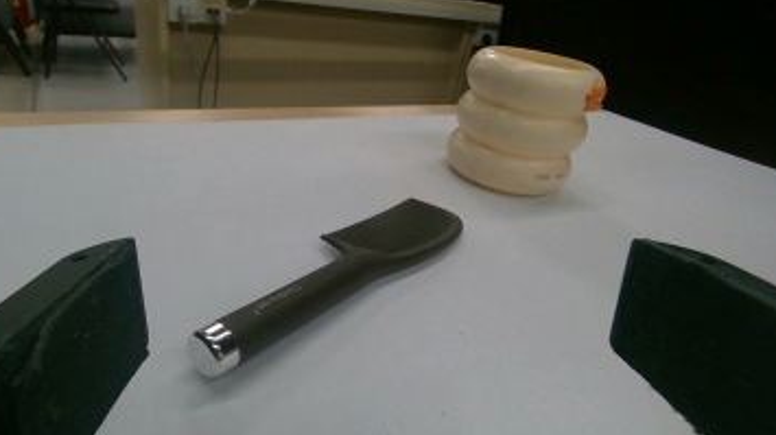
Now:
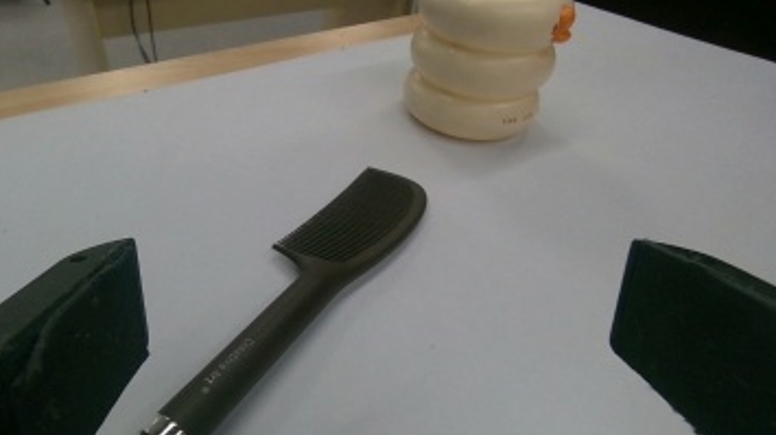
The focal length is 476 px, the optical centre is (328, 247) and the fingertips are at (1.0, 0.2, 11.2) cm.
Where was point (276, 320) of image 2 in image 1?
[322, 279]
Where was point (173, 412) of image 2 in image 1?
[228, 323]
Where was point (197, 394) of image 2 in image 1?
[250, 315]
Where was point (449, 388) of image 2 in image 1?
[474, 365]
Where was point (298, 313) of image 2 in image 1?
[342, 280]
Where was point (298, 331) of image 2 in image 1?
[339, 295]
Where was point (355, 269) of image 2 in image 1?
[394, 261]
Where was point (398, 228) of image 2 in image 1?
[435, 240]
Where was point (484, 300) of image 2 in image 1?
[511, 307]
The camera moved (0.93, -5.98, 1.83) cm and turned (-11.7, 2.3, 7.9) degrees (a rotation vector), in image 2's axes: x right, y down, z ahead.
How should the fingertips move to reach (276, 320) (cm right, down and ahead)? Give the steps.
In image 1: (322, 279)
Lens distortion: small
Without the rotation = (322, 279) rotated by (11.7, -2.3, -7.9) degrees = (300, 183)
Shift in y = 183 - 320 = -137 px
Pixels from centre = 183 - 247 = -64 px
Depth = (focal length * move down - pixels from centre * move ahead) / shift = (476 * (-5.98) - (-64) * 1.83) / (-137) = (-2846.48 - (-117.12)) / (-137) = -2729.36 / (-137) = 19.9 cm
Right of the camera = (x - centre x) * depth / focal length = (276 - 328) * 19.9 / 476 = -2.2 cm
Down from the camera = (y - centre y) * depth / focal length = (320 - 247) * 19.9 / 476 = 3.1 cm
From the fingertips = (right, down, depth) - fingertips = (-2.2, 3.1, 19.9) - (1.0, 0.2, 11.2) = (-3.2, 2.9, 8.7) cm
Between the fingers? no
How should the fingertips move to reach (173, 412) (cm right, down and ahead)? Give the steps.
In image 1: (228, 323)
Lens distortion: small
Without the rotation = (228, 323) rotated by (11.7, -2.3, -7.9) degrees = (214, 240)
Shift in y = 240 - 412 = -172 px
Pixels from centre = 240 - 247 = -7 px
Depth = (focal length * move down - pixels from centre * move ahead) / shift = (476 * (-5.98) - (-7) * 1.83) / (-172) = (-2846.48 - (-12.81)) / (-172) = -2833.67 / (-172) = 16.5 cm
Right of the camera = (x - centre x) * depth / focal length = (173 - 328) * 16.5 / 476 = -5.4 cm
Down from the camera = (y - centre y) * depth / focal length = (412 - 247) * 16.5 / 476 = 5.7 cm
From the fingertips = (right, down, depth) - fingertips = (-5.4, 5.7, 16.5) - (1.0, 0.2, 11.2) = (-6.4, 5.5, 5.3) cm
Between the fingers? no
